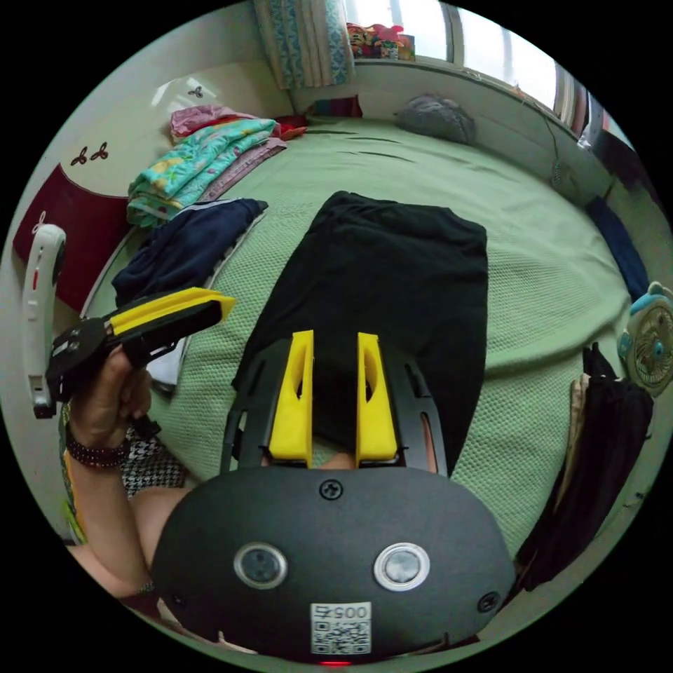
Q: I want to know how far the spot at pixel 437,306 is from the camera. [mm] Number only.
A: 211
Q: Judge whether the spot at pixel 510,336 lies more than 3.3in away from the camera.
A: Yes.
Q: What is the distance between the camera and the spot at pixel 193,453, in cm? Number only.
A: 20.6
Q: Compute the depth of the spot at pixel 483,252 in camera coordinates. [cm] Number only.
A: 22.7
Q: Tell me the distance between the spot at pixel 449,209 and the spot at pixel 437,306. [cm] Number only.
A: 20.6
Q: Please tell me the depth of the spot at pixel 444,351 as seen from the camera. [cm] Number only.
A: 19.3
